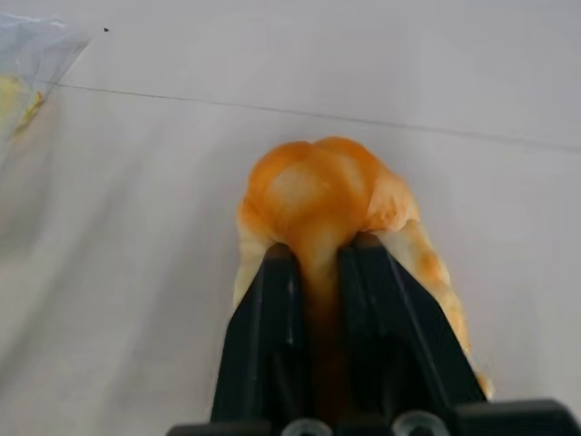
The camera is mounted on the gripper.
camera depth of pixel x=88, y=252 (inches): 5
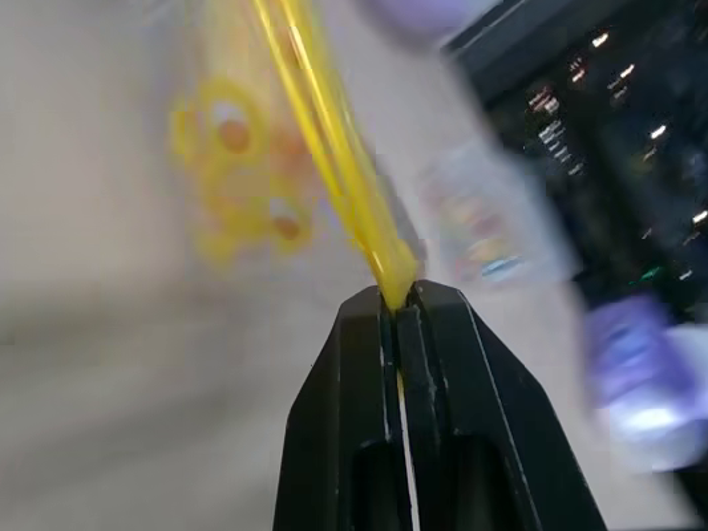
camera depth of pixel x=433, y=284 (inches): 3
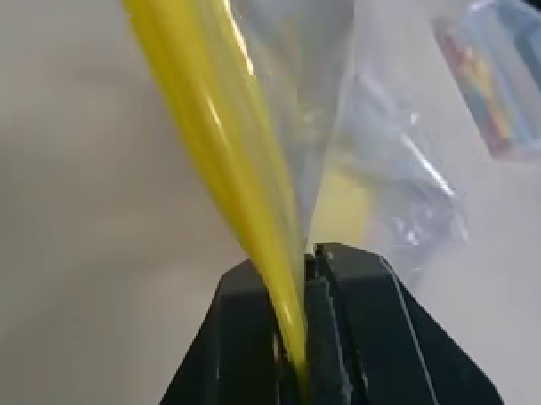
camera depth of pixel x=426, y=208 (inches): 11
